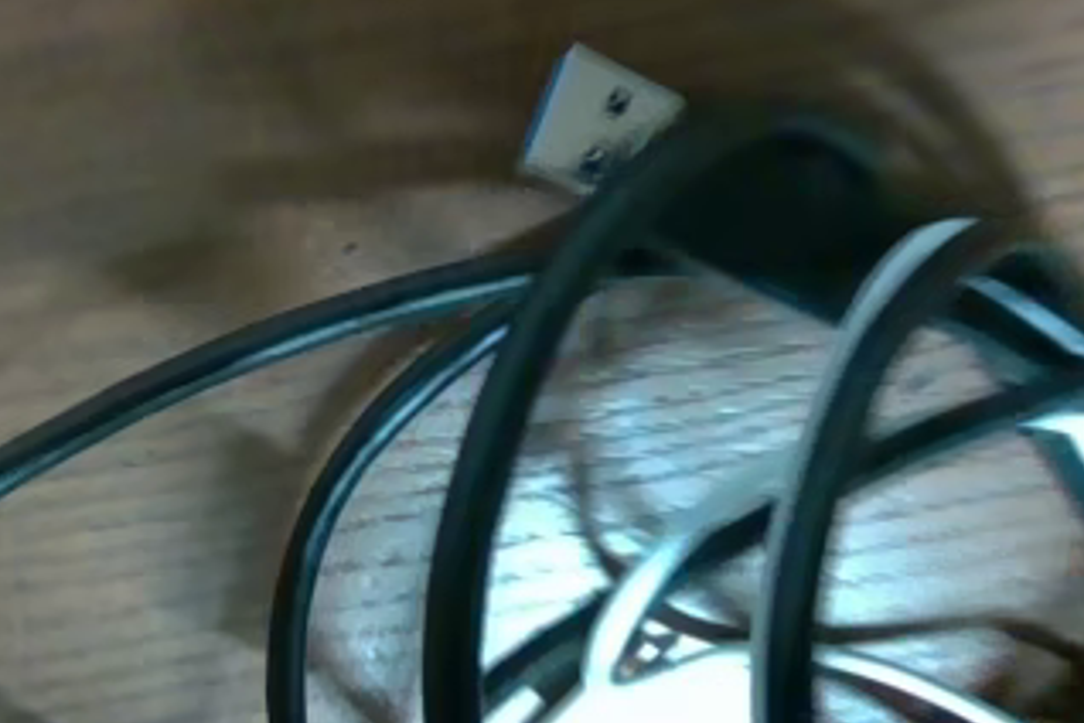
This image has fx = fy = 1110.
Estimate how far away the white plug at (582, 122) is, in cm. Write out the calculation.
Real size ≈ 1.0 cm
Endpoints: (542, 103), (637, 150)
Apparent size = √((637 - 542)² + (150 - 103)²) = 106 px
Depth = focal length × real size / apparent size = 1110 × 1.0 / 106 = 10.5 cm
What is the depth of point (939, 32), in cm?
12.4
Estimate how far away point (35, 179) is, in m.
0.125
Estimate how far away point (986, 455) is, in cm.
14.3
